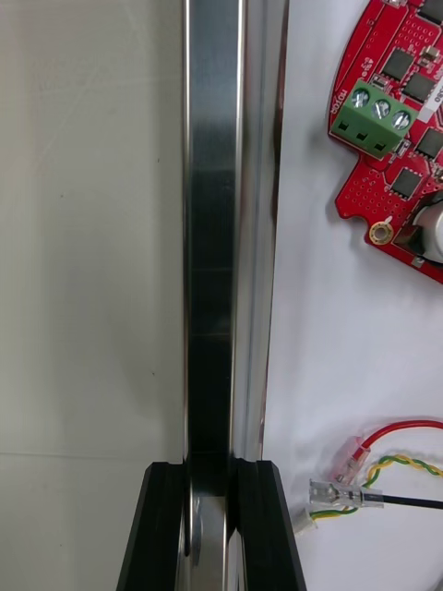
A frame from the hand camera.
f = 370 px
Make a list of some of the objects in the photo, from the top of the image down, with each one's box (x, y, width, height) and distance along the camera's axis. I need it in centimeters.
- red circuit board: [329, 0, 114, 283], 8.6 cm
- red wire: [353, 419, 90, 41], 11.7 cm
- yellow green twisted wire: [310, 454, 133, 66], 12.1 cm
- black wire: [364, 493, 79, 17], 11.5 cm

